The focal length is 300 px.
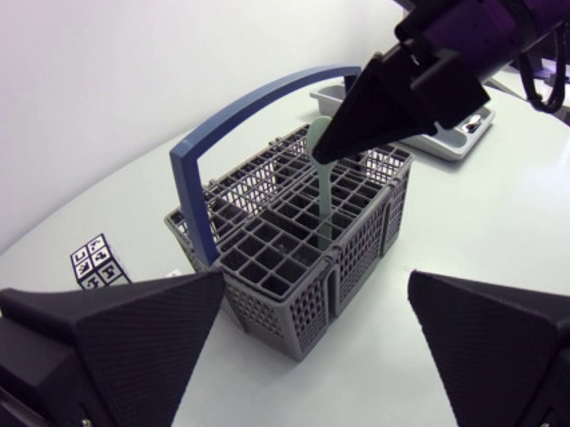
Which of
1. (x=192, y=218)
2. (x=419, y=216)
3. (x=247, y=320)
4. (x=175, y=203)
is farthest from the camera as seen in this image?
(x=175, y=203)

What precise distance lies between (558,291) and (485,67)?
32.3 cm

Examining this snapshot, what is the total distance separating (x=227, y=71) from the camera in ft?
2.349

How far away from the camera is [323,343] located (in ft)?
0.908

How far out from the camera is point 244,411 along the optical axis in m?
0.233

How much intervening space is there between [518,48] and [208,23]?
0.703 meters

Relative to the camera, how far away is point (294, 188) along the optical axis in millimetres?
270

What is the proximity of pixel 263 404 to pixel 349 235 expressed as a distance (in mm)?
174

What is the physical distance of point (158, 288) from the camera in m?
0.071

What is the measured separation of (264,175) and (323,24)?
0.810 m

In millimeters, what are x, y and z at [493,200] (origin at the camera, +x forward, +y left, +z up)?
(386, -319, 17)

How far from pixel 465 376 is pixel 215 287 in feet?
0.271

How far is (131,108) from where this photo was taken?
0.584 meters

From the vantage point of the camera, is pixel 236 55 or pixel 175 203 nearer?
pixel 175 203

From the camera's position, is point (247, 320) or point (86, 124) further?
point (86, 124)

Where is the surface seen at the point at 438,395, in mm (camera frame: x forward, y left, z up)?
(212, -134, -168)

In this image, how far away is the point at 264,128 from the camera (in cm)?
64.9

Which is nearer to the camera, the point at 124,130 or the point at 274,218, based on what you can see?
the point at 274,218

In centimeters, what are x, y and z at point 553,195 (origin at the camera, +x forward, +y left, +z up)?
(37.0, -46.0, 2.6)

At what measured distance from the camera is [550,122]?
22.63 inches

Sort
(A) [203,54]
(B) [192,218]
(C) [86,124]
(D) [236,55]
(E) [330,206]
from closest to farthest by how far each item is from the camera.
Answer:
1. (B) [192,218]
2. (E) [330,206]
3. (C) [86,124]
4. (A) [203,54]
5. (D) [236,55]

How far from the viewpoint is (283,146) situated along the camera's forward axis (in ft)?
1.093

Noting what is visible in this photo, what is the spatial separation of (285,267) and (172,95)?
59.5cm
